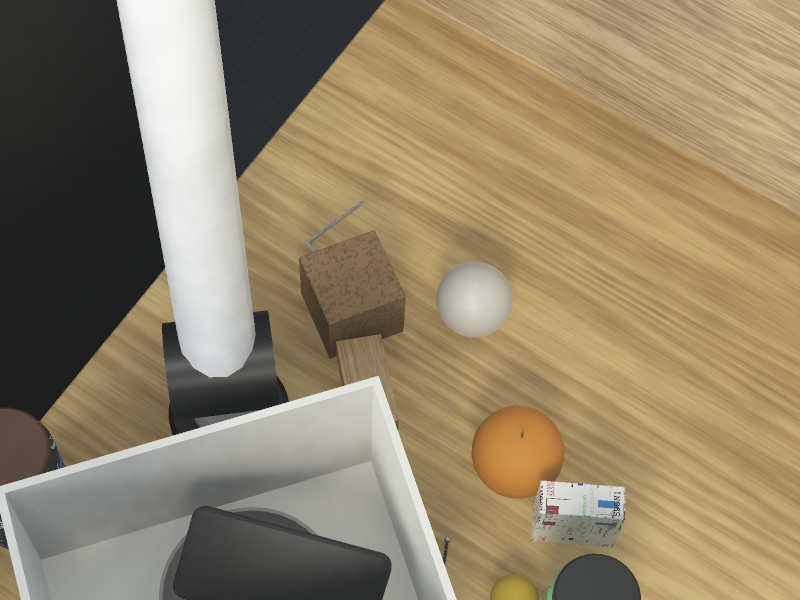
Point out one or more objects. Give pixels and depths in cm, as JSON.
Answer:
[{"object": "box", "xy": [578, 513], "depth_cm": 139.1}]

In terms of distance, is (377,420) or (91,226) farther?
(91,226)

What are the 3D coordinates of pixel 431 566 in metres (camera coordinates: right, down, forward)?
(0.023, 0.199, 1.294)

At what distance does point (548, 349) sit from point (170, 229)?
44.7cm

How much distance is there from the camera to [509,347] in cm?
153.5

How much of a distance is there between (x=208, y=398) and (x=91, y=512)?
13.6cm

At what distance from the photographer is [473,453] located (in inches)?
56.89

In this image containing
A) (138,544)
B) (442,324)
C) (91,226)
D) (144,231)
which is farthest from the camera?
(144,231)

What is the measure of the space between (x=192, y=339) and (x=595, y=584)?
0.354 metres

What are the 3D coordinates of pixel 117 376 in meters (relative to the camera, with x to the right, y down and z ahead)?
(-0.246, 0.067, 1.513)

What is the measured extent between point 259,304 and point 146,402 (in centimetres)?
13.4

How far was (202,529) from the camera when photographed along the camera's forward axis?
1.347 metres

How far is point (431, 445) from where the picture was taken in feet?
4.899

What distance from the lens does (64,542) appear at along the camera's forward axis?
1.420m

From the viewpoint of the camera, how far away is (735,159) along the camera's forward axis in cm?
158.9

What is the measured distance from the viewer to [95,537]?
1.433 meters

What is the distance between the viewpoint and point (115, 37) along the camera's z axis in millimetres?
1877
